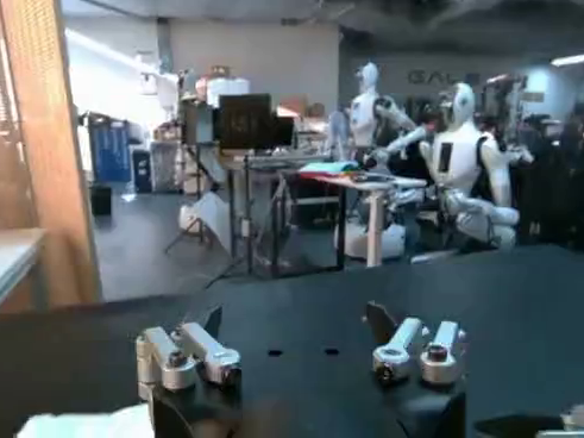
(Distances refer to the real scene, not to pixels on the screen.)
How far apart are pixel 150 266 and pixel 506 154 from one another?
100.39 inches

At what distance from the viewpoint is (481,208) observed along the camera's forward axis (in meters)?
1.859

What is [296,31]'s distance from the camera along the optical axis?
22.214 feet

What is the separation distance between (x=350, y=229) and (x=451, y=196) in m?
1.366

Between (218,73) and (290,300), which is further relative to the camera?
(218,73)

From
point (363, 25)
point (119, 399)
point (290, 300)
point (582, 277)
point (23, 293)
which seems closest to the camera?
point (119, 399)

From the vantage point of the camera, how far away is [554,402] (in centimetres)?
39.6

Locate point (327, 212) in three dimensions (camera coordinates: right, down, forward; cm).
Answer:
(39.9, -7.4, 447.4)

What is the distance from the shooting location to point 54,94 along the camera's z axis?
90.1 centimetres

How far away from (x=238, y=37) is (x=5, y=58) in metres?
6.181

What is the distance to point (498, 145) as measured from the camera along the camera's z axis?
1997 millimetres

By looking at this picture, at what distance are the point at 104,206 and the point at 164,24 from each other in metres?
3.481

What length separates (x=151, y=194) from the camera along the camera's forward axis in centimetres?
612.0

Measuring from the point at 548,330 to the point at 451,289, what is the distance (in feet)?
0.492

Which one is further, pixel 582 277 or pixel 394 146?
pixel 394 146

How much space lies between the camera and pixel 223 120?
2.340 m

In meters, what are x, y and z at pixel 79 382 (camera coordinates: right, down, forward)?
(-0.233, 0.179, 0.417)

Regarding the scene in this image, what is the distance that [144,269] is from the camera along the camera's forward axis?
9.935 feet

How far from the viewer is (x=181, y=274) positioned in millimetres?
2903

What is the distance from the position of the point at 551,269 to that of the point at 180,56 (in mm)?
6946

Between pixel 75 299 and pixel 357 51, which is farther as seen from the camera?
pixel 357 51

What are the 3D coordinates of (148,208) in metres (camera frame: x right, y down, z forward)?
(-1.921, -0.134, 5.153)

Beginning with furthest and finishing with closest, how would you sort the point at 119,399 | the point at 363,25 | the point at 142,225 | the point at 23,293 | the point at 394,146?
the point at 363,25
the point at 142,225
the point at 394,146
the point at 23,293
the point at 119,399
